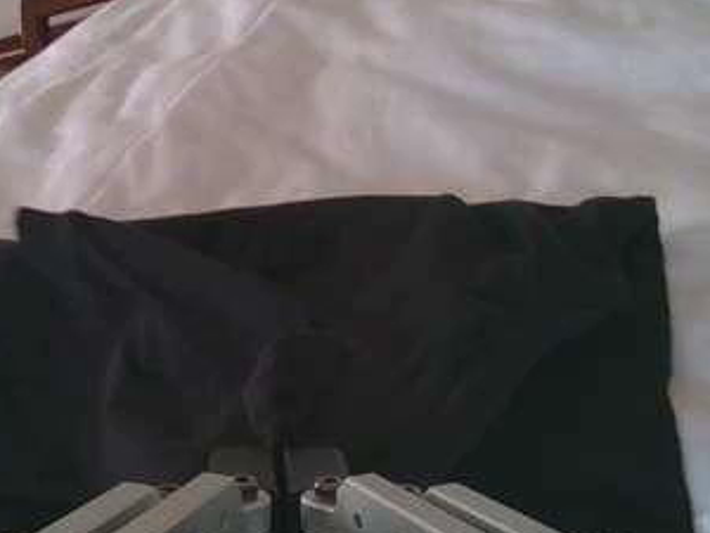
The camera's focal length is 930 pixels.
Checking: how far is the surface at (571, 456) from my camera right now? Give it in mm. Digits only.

296

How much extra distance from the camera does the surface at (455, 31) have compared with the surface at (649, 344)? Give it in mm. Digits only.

337

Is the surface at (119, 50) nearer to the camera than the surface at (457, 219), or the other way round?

surface at (457, 219)

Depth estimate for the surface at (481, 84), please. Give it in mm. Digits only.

583

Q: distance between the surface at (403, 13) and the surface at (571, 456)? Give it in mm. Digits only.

523

